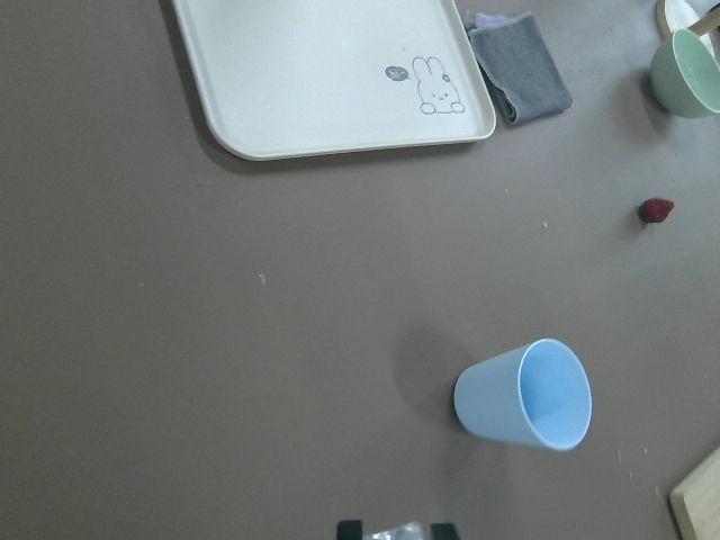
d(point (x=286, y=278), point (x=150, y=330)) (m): 0.102
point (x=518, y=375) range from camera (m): 0.364
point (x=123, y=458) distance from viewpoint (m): 0.302
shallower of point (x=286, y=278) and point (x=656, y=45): point (x=286, y=278)
